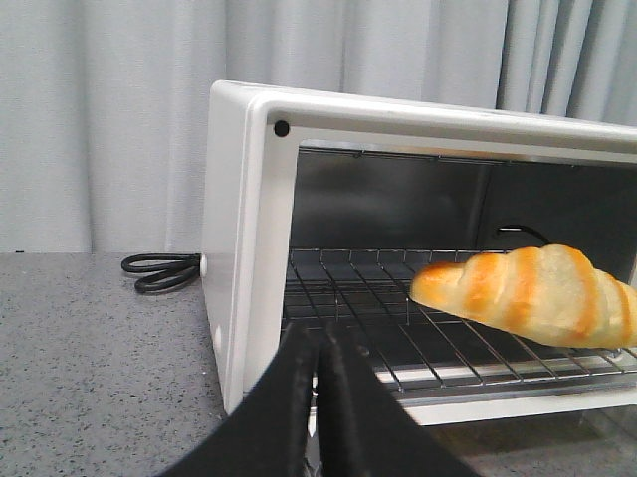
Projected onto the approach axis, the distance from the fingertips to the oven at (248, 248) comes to 13.3 cm.
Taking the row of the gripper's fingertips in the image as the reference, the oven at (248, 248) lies above it.
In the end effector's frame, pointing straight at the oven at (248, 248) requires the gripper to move down.
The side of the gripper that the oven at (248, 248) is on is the left.
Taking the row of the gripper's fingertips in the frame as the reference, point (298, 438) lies below it.
